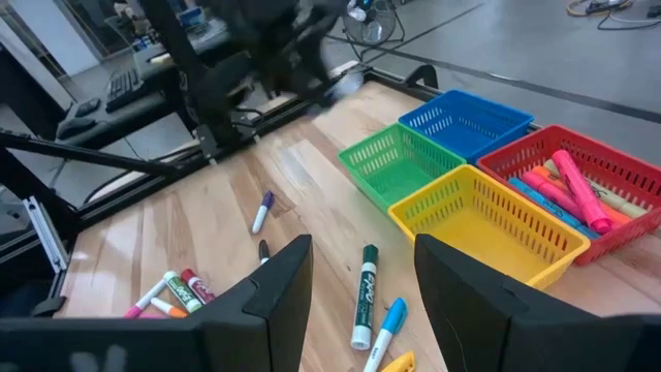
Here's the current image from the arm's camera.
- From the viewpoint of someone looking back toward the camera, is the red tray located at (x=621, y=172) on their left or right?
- Left.
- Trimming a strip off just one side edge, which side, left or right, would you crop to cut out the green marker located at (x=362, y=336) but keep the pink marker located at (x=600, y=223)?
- Left.
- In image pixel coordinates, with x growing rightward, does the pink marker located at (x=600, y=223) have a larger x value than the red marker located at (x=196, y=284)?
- Yes.
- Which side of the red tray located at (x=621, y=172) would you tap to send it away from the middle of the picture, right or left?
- Left.
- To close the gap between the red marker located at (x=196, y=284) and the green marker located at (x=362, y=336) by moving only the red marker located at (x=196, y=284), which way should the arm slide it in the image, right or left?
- Right.
